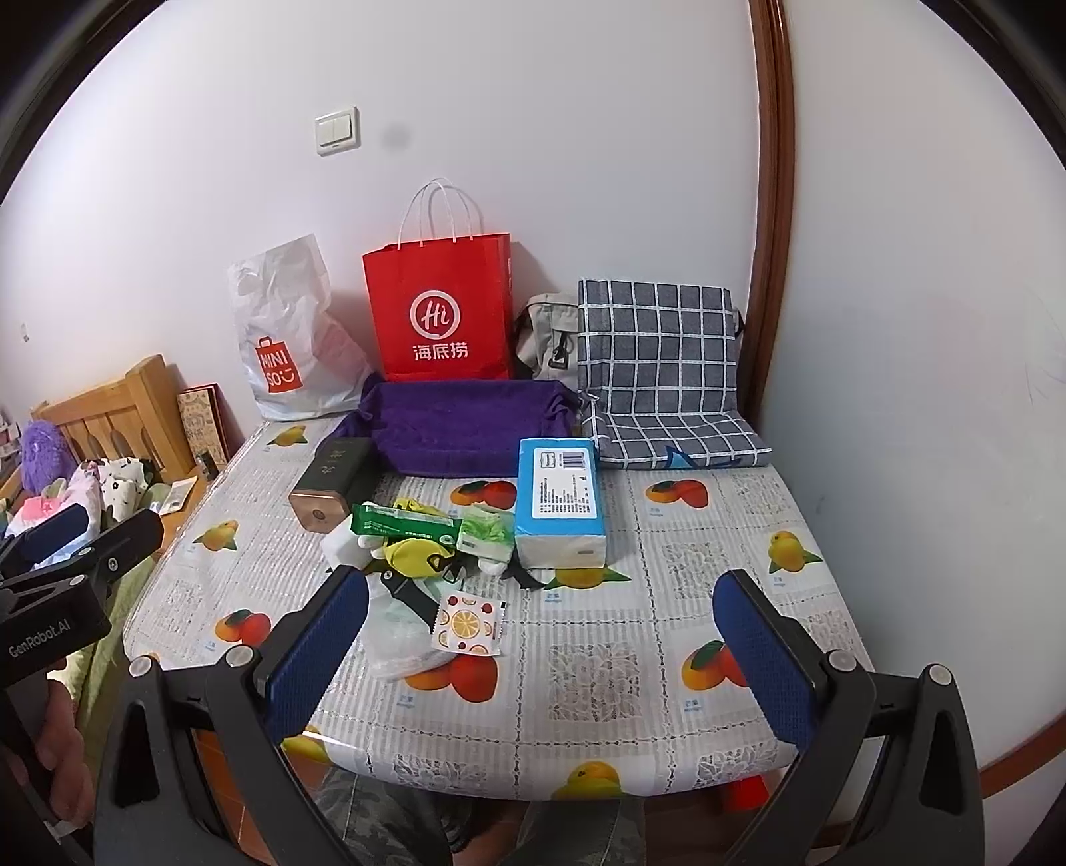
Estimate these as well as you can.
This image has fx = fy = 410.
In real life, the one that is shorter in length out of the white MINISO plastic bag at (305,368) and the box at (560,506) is the box.
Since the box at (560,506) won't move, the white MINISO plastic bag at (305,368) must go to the right in the image to meet it.
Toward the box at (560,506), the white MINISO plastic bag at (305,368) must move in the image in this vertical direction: down.
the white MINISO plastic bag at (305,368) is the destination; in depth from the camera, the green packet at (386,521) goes farther
